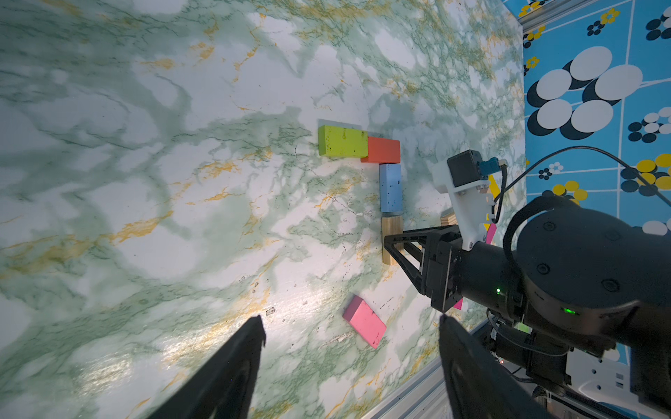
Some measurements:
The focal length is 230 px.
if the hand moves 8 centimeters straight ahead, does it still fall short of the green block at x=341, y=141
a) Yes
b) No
a) Yes
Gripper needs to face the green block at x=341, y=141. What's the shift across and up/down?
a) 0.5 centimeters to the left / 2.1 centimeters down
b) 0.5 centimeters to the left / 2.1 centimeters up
b) 0.5 centimeters to the left / 2.1 centimeters up
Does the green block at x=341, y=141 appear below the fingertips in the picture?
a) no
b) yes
a) no
